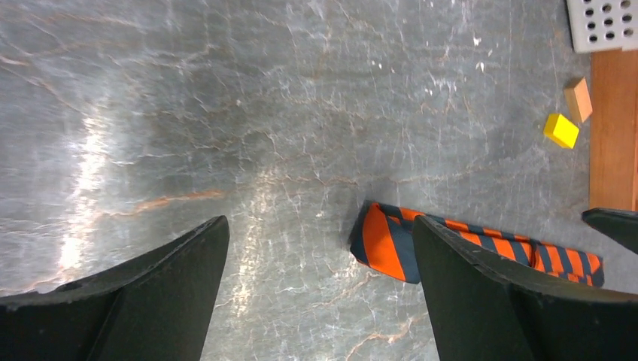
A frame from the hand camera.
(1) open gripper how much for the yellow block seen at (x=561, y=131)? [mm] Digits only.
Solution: 29
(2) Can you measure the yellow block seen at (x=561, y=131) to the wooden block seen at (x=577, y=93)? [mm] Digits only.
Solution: 49
